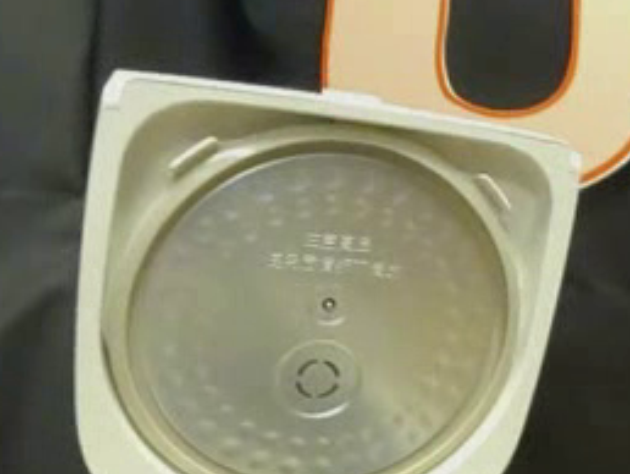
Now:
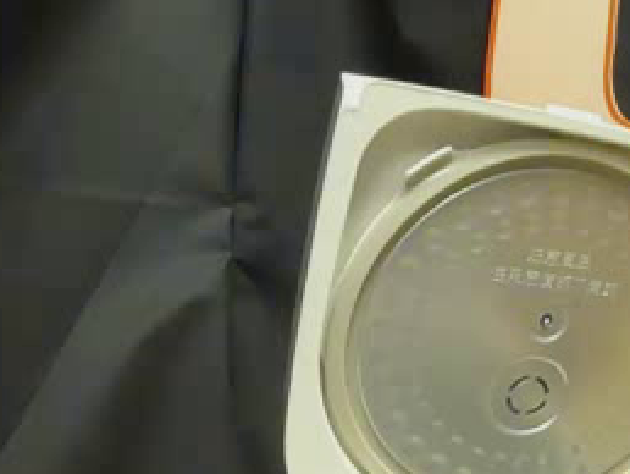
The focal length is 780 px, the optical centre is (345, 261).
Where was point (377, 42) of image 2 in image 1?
[225, 28]
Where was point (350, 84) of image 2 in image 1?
[115, 81]
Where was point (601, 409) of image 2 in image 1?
[398, 390]
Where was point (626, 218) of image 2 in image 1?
[406, 199]
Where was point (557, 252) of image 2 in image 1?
[334, 237]
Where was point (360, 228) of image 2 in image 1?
[130, 220]
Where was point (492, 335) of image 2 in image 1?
[273, 320]
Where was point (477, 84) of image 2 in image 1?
[305, 68]
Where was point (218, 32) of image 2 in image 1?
[70, 27]
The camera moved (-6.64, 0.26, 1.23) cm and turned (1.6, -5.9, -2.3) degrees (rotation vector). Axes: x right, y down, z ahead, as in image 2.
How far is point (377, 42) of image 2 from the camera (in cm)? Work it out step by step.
In image 1: (225, 28)
Lens distortion: too large to triangulate
Depth by eye ~ 76.6 cm
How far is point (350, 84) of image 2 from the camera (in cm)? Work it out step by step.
In image 1: (115, 81)
Lens distortion: too large to triangulate
Depth by eye ~ 31.3 cm
